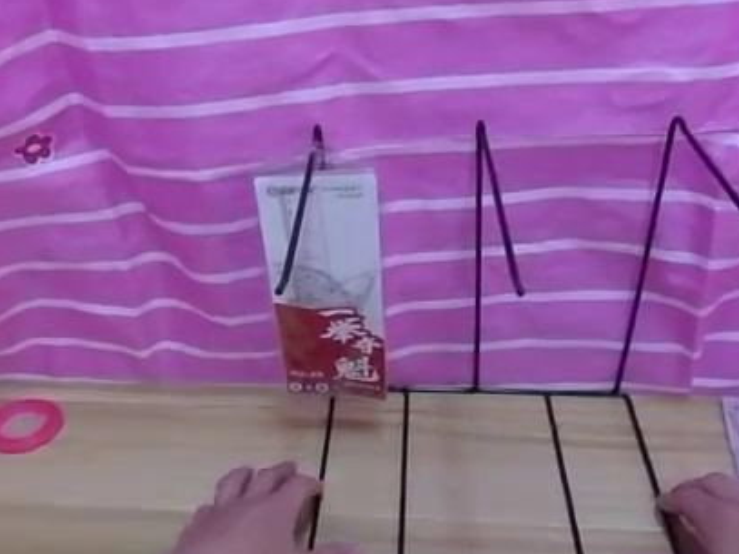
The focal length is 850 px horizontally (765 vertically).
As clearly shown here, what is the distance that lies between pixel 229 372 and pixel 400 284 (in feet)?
0.598

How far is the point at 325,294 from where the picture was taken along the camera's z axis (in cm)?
61.5

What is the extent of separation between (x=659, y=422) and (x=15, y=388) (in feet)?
1.857

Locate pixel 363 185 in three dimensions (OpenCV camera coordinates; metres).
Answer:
(-0.005, -0.067, 0.569)

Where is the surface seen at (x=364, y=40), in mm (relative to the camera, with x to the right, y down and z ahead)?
(-5, -175, 579)

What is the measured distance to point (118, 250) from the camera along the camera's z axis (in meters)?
0.680

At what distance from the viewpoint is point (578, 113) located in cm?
60.4

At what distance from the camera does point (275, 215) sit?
57.8 cm

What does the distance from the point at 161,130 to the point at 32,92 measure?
0.102 meters

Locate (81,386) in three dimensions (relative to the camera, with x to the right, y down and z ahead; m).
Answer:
(-0.263, 0.110, 0.747)

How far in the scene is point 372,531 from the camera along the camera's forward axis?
23.99 inches

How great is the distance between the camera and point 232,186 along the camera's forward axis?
59.9 cm

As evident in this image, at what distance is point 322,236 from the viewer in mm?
594

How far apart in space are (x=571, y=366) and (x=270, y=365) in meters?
0.258

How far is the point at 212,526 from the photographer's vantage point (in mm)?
527

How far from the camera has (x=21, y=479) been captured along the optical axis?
0.646 metres
